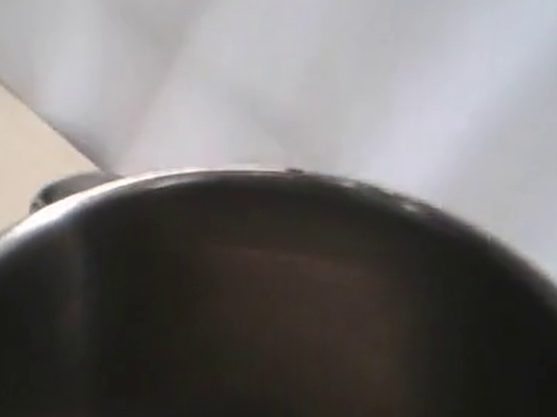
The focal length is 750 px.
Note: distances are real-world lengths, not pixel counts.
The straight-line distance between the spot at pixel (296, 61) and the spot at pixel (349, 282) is 34 centimeters.
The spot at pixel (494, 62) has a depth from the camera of 38 centimeters.
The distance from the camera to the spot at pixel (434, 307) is 10 centimeters.
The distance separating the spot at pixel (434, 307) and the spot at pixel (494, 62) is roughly 30 centimeters.
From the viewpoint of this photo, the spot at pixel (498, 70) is 38 centimeters away.
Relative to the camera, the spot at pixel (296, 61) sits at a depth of 43 centimeters.
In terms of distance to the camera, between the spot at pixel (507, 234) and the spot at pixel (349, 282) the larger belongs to the spot at pixel (507, 234).
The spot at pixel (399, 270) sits 10 centimeters from the camera.
